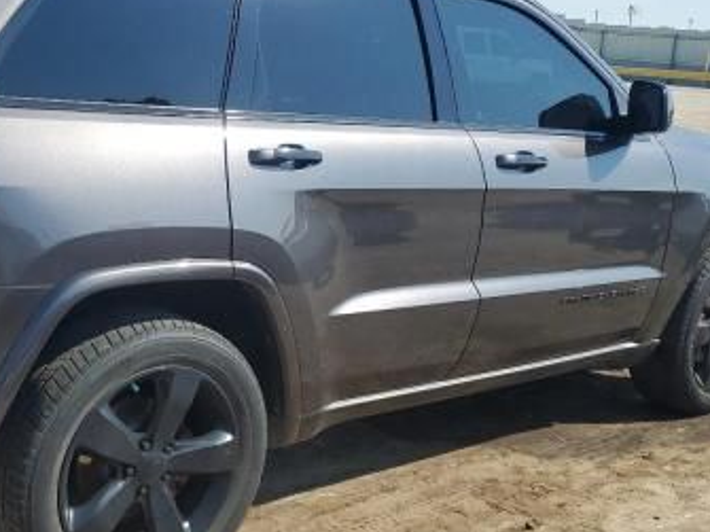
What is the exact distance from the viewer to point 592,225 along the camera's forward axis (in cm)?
448

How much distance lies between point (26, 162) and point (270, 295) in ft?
2.84

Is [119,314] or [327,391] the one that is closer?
[119,314]

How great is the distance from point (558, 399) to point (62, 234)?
3230mm

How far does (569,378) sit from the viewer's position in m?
5.85

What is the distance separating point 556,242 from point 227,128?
5.18 ft

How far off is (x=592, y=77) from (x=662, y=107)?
294mm

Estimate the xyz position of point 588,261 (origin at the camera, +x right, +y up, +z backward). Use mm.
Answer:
(889, 16, -4491)

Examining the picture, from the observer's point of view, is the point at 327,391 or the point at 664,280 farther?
the point at 664,280

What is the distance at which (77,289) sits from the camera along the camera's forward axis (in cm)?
285

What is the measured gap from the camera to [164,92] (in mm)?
3143

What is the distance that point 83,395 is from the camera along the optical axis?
292 cm

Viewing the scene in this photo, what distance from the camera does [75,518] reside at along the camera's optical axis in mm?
3034

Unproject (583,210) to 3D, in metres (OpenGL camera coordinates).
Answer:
(0.86, 0.21, -4.42)

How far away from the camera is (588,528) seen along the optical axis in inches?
158

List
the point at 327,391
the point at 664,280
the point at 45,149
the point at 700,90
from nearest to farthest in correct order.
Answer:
the point at 45,149 < the point at 327,391 < the point at 664,280 < the point at 700,90

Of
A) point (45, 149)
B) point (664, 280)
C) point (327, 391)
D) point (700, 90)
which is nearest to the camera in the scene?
point (45, 149)

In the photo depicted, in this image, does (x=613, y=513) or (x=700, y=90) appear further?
(x=700, y=90)

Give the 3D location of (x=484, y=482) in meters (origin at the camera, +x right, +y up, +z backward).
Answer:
(0.48, -0.81, -4.36)

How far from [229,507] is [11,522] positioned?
70cm

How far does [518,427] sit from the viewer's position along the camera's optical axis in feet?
16.5

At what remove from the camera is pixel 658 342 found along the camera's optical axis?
16.6 ft

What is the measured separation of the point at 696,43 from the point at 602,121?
39.3 m
